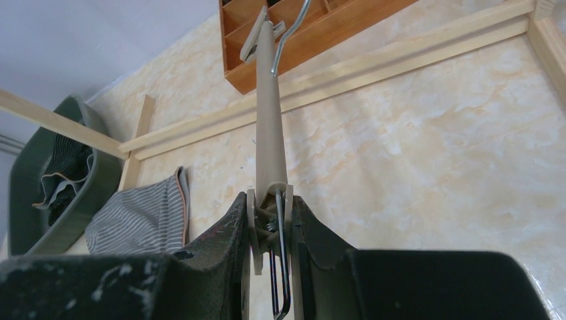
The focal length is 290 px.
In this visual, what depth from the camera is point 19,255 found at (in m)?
0.513

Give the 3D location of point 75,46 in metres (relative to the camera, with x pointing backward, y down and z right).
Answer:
(-0.634, -0.258, -0.463)

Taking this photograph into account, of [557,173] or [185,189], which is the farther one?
[185,189]

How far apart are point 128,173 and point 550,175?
1.848ft

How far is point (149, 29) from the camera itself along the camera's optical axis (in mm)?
627

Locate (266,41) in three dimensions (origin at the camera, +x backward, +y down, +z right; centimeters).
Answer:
(-23.2, -9.7, -1.3)

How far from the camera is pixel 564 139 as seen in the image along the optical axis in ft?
0.791

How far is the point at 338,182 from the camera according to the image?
12.89 inches

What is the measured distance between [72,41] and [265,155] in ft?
2.312

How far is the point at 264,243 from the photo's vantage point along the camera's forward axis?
5.20 inches

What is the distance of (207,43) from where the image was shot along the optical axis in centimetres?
58.1

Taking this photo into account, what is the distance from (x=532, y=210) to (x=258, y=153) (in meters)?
0.235

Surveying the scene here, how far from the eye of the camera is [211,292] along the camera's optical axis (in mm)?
54

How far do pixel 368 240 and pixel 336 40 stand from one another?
0.274 meters

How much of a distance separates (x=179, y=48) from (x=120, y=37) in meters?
0.136

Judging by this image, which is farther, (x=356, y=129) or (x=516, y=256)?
(x=356, y=129)

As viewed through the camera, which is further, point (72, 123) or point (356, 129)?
point (72, 123)

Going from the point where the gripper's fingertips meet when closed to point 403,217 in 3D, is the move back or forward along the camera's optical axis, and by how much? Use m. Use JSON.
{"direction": "forward", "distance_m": 0.130}

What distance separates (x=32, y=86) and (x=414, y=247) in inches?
34.95

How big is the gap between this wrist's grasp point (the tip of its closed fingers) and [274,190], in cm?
1.3

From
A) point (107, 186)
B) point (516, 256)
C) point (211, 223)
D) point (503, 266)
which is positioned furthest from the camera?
point (107, 186)

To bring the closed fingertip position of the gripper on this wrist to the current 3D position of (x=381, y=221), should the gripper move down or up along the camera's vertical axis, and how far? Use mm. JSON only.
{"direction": "down", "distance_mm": 39}

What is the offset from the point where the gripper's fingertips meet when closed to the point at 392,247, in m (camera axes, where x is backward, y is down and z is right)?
(-0.125, 0.062, 0.109)

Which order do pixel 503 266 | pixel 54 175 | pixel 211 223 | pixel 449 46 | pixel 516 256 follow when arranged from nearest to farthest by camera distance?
pixel 503 266
pixel 516 256
pixel 449 46
pixel 211 223
pixel 54 175

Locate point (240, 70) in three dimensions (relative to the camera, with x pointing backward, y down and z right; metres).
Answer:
(-0.420, -0.134, -0.062)

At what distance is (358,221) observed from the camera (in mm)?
299

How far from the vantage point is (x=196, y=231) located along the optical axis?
402 mm
